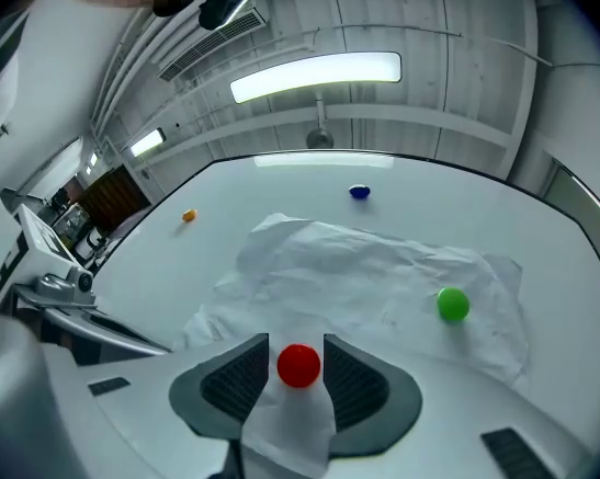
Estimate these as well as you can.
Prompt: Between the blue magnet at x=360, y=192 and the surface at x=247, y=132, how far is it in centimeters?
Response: 176.5

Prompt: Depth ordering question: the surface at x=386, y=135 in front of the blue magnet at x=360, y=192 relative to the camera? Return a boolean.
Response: false

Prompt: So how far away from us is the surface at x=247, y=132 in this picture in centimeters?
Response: 150.3

